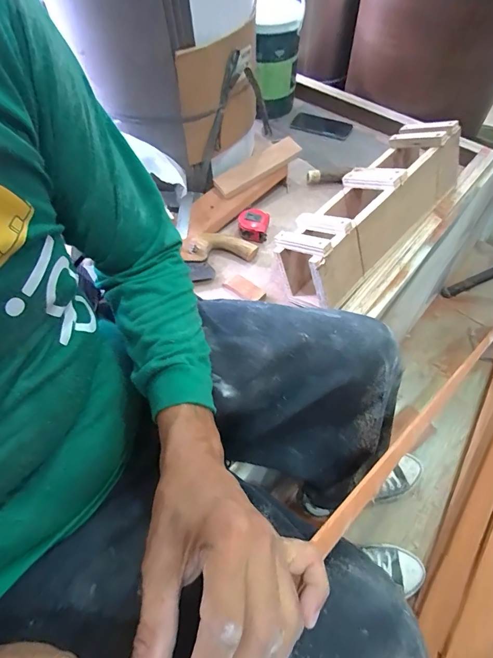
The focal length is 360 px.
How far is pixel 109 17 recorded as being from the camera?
1.817ft

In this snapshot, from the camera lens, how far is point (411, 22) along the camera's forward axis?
793 mm

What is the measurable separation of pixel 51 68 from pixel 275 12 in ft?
3.058

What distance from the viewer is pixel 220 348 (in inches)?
17.53

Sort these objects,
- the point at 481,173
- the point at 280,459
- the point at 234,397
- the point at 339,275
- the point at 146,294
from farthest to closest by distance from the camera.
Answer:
1. the point at 481,173
2. the point at 339,275
3. the point at 280,459
4. the point at 234,397
5. the point at 146,294

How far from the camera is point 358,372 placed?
1.423 ft

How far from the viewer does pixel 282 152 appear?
78.0 cm

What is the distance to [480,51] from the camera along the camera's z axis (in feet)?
2.850

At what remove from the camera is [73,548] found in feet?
1.142

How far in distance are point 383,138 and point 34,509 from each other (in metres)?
1.043

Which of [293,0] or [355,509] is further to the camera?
[293,0]

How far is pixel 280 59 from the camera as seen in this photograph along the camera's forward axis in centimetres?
87.1

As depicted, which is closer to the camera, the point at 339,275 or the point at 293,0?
the point at 339,275

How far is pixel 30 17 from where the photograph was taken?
21.1 cm

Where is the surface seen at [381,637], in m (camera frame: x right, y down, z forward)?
(0.109, 0.249, 0.292)

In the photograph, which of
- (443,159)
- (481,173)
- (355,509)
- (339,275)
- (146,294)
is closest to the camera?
(355,509)

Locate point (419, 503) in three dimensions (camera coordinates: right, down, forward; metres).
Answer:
(0.393, 0.396, 0.818)

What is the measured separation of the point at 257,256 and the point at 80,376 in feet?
1.621

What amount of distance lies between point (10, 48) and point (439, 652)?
1008mm

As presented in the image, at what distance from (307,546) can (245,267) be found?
1.820 ft

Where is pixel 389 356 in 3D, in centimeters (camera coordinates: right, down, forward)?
(17.6, 3.4, 44.3)

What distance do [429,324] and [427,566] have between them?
0.625 metres
